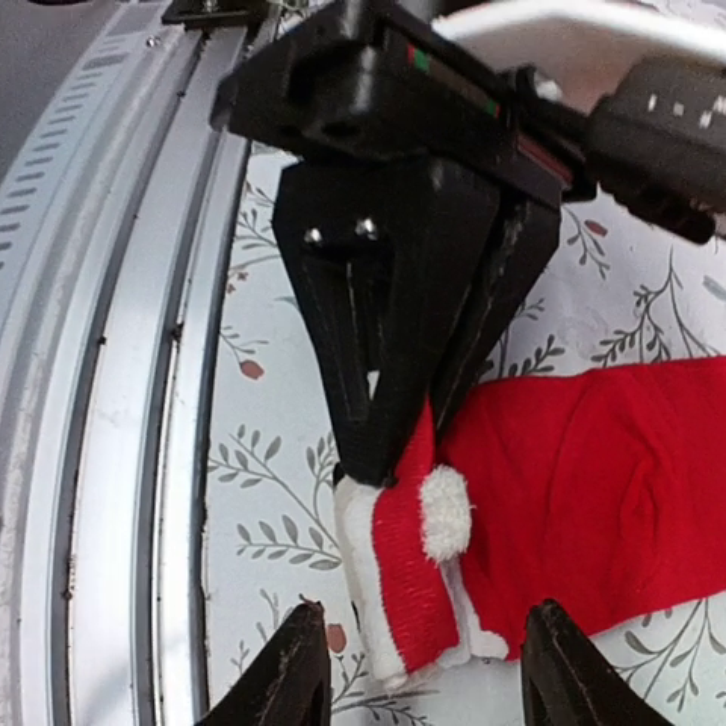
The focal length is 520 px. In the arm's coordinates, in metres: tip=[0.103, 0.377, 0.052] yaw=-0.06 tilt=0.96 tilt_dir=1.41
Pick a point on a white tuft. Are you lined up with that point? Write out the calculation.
White tuft: at (445, 507)
Spot straight below the gripper: (422, 623)
Offset right in the image ≈ 0.005 m
Offset up in the image ≈ 0.025 m
Image right, in the arm's axes = (cos(yaw), sin(yaw)) = (cos(-0.06), sin(-0.06)) = (0.998, -0.060)
Image up, in the arm's axes = (-sin(yaw), cos(yaw)) = (0.060, 0.998)
Move = offset right × image right + offset up × image up = 0.005 × (0.998, -0.060) + 0.025 × (0.060, 0.998) = (0.006, 0.025) m
Target = tip + move = (0.103, 0.377) + (0.006, 0.025) = (0.109, 0.402) m
Length of the move = √(0.006² + 0.025²) = 0.026 m
Lined up (within 0.02 m)? 0.026 ≥ 0.02, so no
